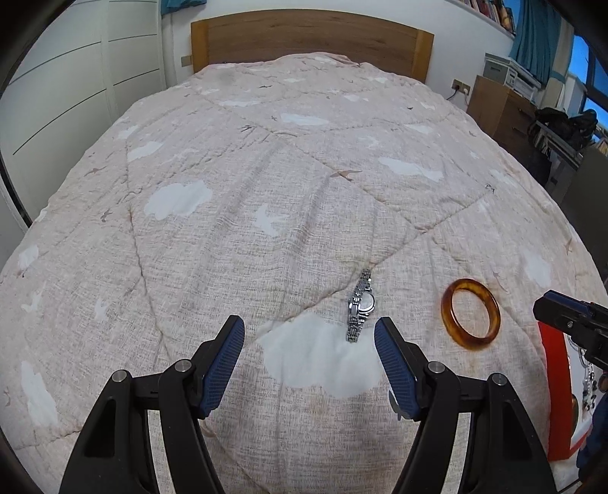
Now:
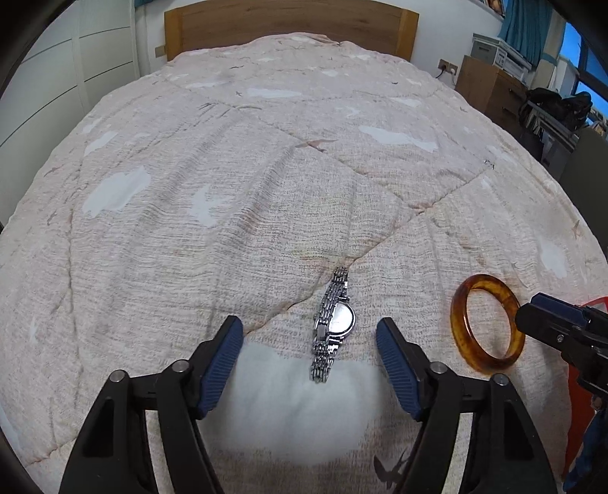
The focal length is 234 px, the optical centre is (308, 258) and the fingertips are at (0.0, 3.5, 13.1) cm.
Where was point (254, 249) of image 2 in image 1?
[307, 254]
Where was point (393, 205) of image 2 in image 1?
[403, 227]
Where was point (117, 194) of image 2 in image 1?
[180, 202]
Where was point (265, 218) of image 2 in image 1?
[314, 233]
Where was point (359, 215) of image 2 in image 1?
[379, 233]
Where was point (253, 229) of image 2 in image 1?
[306, 240]
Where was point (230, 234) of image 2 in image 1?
[291, 243]
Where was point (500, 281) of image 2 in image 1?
[482, 285]
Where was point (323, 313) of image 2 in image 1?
[355, 298]
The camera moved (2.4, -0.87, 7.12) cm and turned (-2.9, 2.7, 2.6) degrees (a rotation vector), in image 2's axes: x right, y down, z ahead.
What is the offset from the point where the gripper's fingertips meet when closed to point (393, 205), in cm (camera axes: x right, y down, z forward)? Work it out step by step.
Same point in image 1: (403, 227)
Lens distortion: small
With the camera's turn undone = (403, 227) rotated by (2.9, -2.7, -2.6) degrees = (389, 212)
Shift in y = 212 - 205 = 7 px, too small to triangulate
Depth ≈ 19.0 cm
Right of the camera ≈ 7.3 cm
Down from the camera ≈ -4.6 cm
Offset = (right, down, depth) - fingertips = (7.3, -4.6, 19.0) - (0.0, 3.5, 13.1) = (7.3, -8.1, 5.9) cm
Is that point where the fingertips would close? no
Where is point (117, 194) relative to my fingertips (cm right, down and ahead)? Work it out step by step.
Same point in image 1: (180, 202)
Lens distortion: too large to triangulate
Depth ≈ 17.9 cm
Right of the camera ≈ -20.2 cm
Down from the camera ≈ -6.8 cm
Offset = (right, down, depth) - fingertips = (-20.2, -6.8, 17.9) - (0.0, 3.5, 13.1) = (-20.2, -10.3, 4.8) cm
Is that point where the fingertips would close? no
